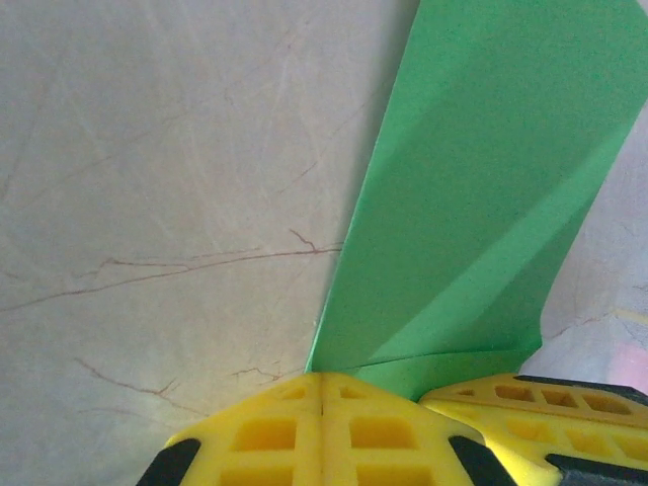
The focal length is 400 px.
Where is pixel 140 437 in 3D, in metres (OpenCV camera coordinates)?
(-0.033, 0.036, 0.074)

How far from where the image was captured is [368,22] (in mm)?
73

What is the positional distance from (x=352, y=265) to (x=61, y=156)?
57 mm

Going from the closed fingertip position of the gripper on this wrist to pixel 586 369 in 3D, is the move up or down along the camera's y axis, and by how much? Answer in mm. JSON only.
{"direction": "down", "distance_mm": 23}

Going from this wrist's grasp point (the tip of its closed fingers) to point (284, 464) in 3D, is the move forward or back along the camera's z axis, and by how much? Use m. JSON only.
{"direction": "back", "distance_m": 0.035}

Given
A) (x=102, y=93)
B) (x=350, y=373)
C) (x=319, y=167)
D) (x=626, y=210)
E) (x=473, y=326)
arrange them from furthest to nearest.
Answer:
(x=626, y=210)
(x=473, y=326)
(x=350, y=373)
(x=319, y=167)
(x=102, y=93)

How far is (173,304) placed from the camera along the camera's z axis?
0.228 feet

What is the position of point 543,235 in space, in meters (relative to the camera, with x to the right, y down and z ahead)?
(0.072, -0.003, 0.126)

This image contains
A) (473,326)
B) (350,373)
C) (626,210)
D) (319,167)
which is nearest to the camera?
(319,167)

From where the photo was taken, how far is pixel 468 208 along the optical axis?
0.102 m

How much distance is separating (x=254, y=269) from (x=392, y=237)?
0.111 ft

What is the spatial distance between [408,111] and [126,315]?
0.067 m

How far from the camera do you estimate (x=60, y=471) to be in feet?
0.222

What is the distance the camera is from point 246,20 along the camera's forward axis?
6.2 centimetres

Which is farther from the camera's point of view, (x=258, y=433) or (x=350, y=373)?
(x=350, y=373)

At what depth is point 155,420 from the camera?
0.244ft

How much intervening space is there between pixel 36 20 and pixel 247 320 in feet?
0.184

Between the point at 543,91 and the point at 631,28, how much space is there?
4.1cm

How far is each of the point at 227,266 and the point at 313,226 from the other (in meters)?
0.019

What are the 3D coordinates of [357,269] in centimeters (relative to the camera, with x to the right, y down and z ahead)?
(0.9, 0.6, 8.9)

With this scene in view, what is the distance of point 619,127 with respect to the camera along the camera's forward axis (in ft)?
0.429

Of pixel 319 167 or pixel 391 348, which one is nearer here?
pixel 319 167

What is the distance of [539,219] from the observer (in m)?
0.122

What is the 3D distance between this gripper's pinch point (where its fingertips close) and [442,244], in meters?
0.048

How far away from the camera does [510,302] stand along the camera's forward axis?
0.420ft

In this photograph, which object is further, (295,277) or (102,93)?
(295,277)

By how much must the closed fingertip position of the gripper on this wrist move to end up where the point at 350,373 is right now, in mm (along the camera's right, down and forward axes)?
(7, -3, 6)
